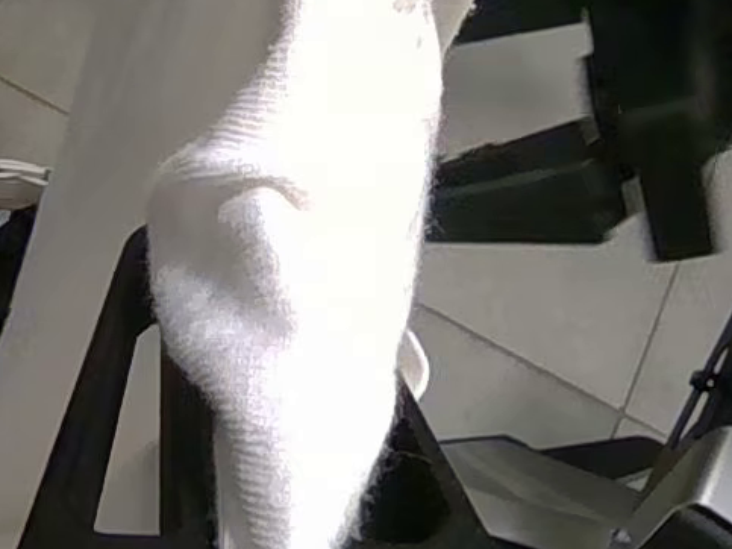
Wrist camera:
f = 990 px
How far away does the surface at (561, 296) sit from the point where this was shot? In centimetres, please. About 116.2 centimetres
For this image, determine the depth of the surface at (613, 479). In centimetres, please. About 82.1 centimetres
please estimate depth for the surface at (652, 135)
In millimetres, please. About 237 millimetres
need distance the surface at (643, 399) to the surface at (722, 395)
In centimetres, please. About 54.0 centimetres
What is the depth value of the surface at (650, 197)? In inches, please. About 9.7 inches
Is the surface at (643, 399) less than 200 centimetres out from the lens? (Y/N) Y
